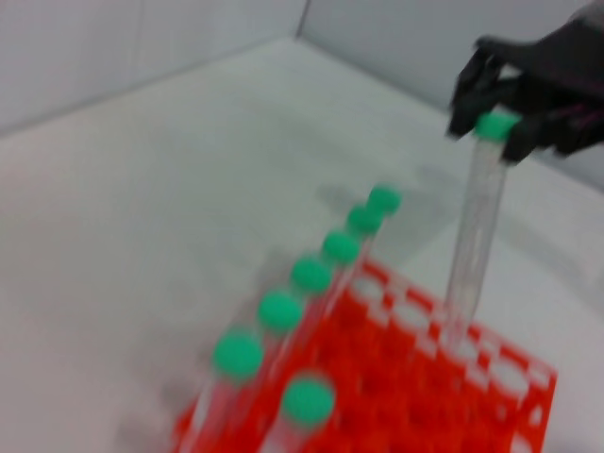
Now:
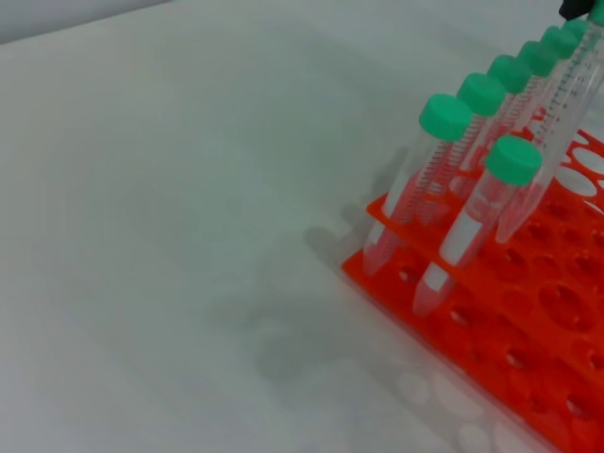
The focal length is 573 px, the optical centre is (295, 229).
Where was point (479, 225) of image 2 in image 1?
out of view
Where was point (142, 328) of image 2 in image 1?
out of view
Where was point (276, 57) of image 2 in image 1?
[91, 207]
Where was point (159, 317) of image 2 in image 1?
out of view
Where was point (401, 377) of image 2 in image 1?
out of view
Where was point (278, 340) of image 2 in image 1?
out of view
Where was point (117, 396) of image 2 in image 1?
out of view
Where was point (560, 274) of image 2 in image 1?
out of view
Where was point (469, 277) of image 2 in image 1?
out of view
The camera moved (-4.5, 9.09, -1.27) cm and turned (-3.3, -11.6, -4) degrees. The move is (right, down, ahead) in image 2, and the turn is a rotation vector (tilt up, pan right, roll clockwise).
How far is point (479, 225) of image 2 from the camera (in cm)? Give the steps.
In image 1: out of view, so can't triangulate
Depth ≈ 25.8 cm
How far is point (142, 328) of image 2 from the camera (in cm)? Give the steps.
In image 1: out of view, so can't triangulate
Depth ≈ 26.8 cm
